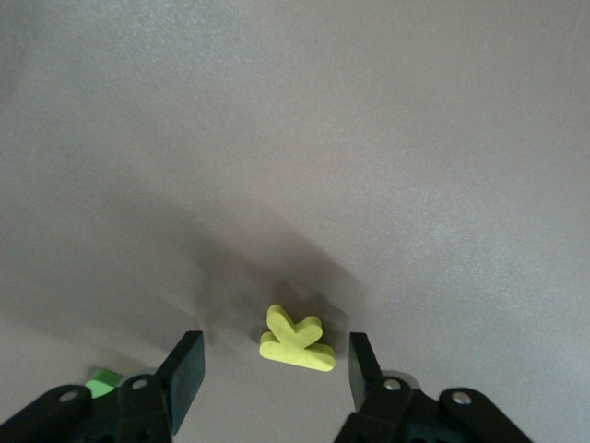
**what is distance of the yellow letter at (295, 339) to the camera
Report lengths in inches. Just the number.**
5.9

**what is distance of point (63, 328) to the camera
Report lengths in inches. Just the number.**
6.1

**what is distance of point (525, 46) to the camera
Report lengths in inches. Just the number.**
5.4

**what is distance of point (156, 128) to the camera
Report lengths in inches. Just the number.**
5.4

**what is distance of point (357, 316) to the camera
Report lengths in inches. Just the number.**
6.2

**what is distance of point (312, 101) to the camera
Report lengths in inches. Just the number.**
5.4

